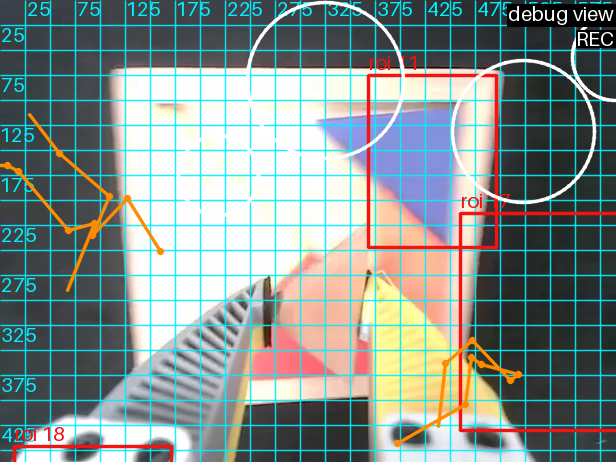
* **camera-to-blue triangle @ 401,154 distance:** 14.9 cm
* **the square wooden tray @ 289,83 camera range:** 14.1 cm
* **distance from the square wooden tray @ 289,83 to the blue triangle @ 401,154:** 4.4 cm
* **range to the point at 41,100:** 13.9 cm
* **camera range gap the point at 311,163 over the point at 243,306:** 2.9 cm
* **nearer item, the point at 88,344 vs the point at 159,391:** the point at 159,391
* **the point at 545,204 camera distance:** 15.9 cm
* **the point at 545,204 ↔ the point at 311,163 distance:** 8.7 cm
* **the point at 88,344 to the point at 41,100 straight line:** 8.5 cm
